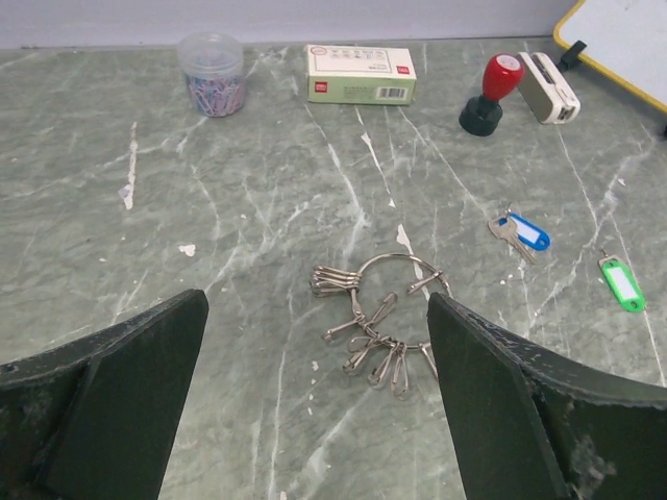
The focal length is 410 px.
which one is shorter in length in real life, the pale green box at pixel 346,75 or the green key?
[A] the pale green box
[B] the green key
Answer: [B]
The green key is the target. Which way does the pale green box at pixel 346,75 have to move in the image to reach it, right or left?
[A] left
[B] right
Answer: [B]
As seen in the frame, should the pale green box at pixel 346,75 be carried up or down to reach the green key?
[A] down
[B] up
Answer: [A]
